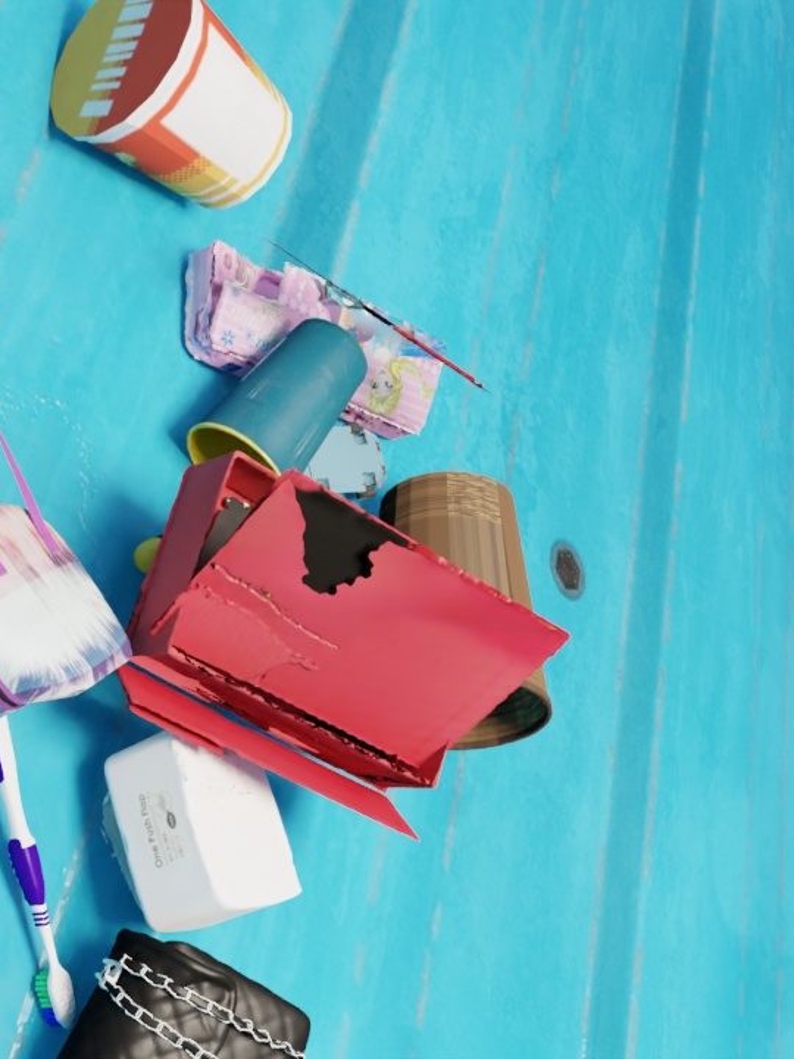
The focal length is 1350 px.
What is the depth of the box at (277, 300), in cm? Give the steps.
Endpoints: (183, 285), (436, 391)
Actual size ≈ 20.0 cm
Size in the image = √((436 - 183)² + (391 - 285)²) = 274 px
Depth = focal length · actual size / size in the image = 1350 · 20.0 / 274 = 98.5 cm
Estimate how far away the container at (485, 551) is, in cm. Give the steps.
Endpoints: (434, 472), (518, 741)
Actual size ≈ 20.1 cm
Size in the image = √((518 - 434)² + (741 - 472)²) = 282 px
Depth = focal length · actual size / size in the image = 1350 · 20.1 / 282 = 96.2 cm
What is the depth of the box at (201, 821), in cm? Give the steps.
Endpoints: (162, 732), (226, 921)
Actual size ≈ 11.5 cm
Size in the image = √((226 - 162)² + (921 - 732)²) = 200 px
Depth = focal length · actual size / size in the image = 1350 · 11.5 / 200 = 77.6 cm
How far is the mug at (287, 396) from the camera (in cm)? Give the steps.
Endpoints: (196, 464), (338, 325)
Actual size ≈ 13.2 cm
Size in the image = √((338 - 196)² + (464 - 325)²) = 199 px
Depth = focal length · actual size / size in the image = 1350 · 13.2 / 199 = 89.5 cm
